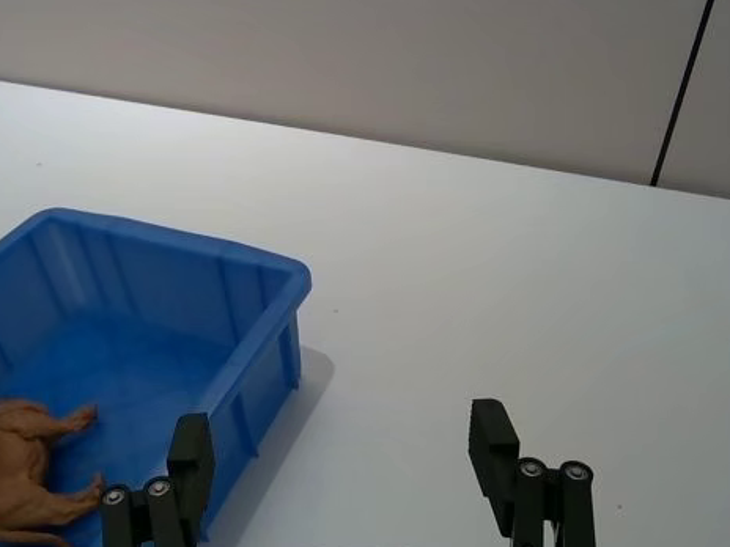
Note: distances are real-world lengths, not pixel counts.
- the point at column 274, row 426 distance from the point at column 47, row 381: 5.3 inches
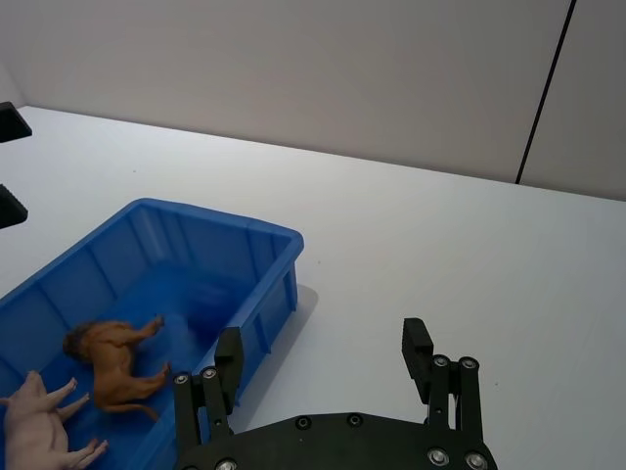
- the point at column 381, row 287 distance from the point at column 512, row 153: 9.8 inches
